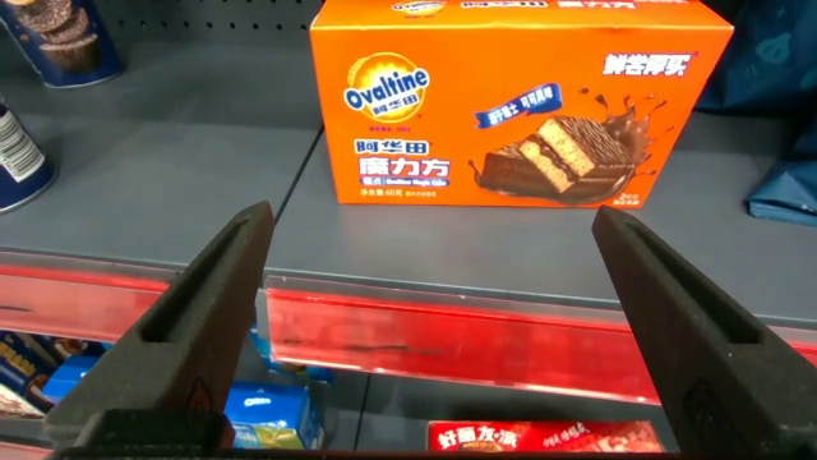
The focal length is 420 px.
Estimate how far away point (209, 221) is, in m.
0.266
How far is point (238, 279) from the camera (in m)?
0.095
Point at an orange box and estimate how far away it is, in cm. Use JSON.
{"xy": [503, 102], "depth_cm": 22.4}
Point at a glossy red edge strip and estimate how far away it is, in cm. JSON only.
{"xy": [552, 353], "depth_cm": 22.1}
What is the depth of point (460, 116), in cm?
23.2
